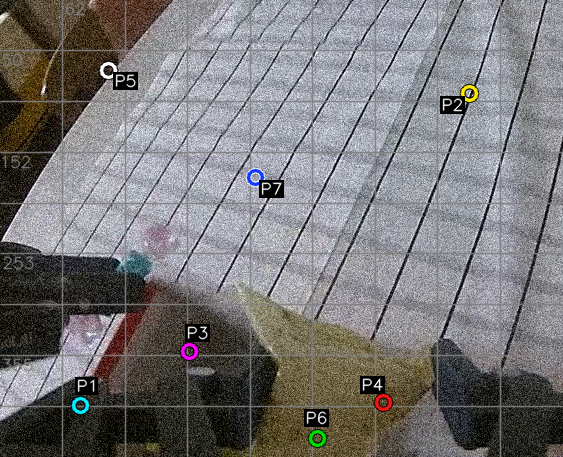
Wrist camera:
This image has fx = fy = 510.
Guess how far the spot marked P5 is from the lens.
About 89.4 cm.

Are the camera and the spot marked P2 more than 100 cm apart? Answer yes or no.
No.

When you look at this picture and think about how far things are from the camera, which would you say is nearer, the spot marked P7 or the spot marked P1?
The spot marked P1.

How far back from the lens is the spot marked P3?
About 36.4 cm.

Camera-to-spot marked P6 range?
About 12.4 cm.

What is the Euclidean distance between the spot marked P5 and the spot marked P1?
About 92.0 cm.

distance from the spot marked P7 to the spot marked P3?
About 18.8 cm.

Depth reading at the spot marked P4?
About 12.7 cm.

